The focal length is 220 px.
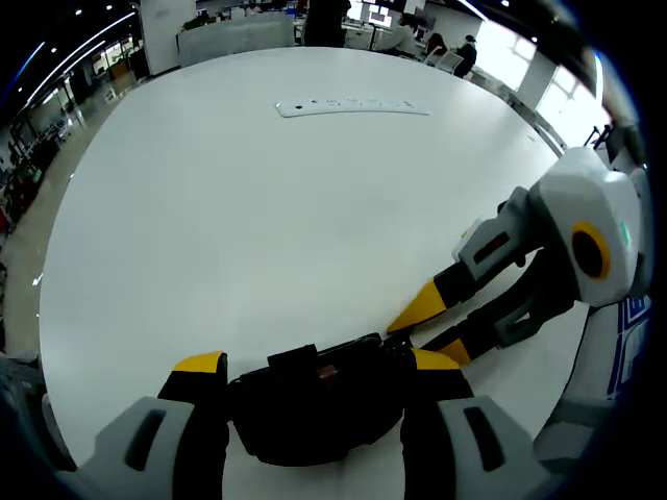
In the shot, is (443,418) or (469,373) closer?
(443,418)

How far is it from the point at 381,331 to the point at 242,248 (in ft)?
0.422

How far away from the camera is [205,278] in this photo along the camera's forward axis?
157 mm

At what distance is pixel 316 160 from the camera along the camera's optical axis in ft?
0.740

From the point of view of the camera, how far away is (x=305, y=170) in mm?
217

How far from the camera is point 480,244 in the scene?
11.1cm

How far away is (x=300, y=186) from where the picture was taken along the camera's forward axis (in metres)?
0.207

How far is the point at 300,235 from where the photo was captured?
0.602ft

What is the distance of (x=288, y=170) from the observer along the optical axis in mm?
215

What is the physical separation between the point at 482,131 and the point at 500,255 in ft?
1.617

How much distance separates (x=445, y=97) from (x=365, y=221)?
1.919ft

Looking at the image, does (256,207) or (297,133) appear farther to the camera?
(297,133)

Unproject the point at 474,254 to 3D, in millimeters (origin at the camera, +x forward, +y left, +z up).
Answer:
(114, -89, 3)

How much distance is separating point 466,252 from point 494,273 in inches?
0.95

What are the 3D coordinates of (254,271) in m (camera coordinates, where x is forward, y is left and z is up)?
(0.165, 0.057, -0.009)

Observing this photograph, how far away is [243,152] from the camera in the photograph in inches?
8.71

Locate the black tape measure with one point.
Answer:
(314, 411)

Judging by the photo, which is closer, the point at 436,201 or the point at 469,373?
the point at 469,373
